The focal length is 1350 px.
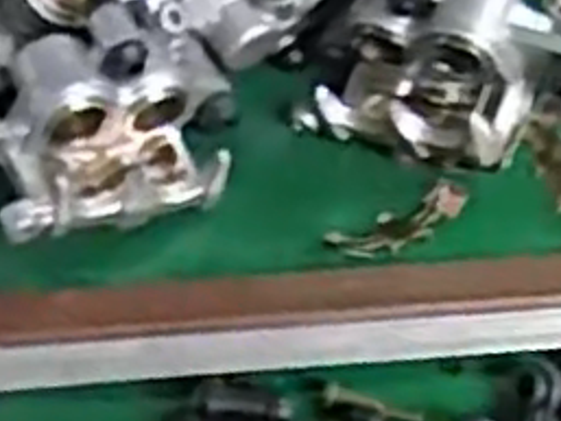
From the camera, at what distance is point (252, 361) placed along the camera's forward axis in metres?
0.46

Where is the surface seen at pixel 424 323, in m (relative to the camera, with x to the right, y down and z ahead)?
(0.050, 0.039, 0.466)

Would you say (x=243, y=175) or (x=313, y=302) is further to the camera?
(x=243, y=175)

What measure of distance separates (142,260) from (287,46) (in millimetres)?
113

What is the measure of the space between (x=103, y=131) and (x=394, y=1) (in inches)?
4.57

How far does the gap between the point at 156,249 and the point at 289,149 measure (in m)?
0.07

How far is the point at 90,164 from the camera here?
1.611 feet

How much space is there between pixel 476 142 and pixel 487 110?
21 mm

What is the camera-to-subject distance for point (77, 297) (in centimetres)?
48.0

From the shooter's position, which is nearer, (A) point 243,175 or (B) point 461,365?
(B) point 461,365

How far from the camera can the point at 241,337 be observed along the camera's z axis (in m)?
0.46

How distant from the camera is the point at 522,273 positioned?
476 mm

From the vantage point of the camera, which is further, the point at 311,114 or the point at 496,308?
the point at 311,114

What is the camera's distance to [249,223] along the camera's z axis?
0.51m

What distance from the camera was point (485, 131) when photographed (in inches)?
19.04

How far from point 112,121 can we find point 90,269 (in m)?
0.06

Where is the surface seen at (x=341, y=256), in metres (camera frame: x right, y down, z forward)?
(0.022, 0.016, 0.484)

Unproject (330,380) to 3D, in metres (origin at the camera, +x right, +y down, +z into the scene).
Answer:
(0.017, 0.057, 0.455)

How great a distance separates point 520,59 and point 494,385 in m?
0.12

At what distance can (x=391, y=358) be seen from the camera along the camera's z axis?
0.46m

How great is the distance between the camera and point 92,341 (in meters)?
0.47
